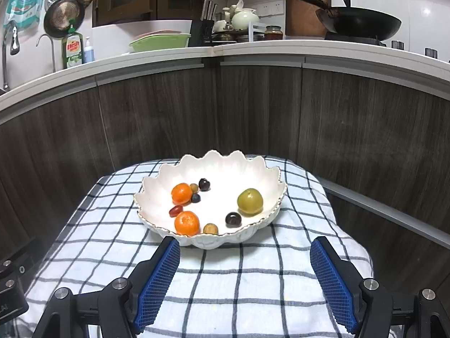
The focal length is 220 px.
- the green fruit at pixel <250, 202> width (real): 0.046 meters.
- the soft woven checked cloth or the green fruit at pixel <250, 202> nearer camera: The soft woven checked cloth.
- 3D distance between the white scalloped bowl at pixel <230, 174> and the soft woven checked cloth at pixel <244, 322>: 0.331 meters.
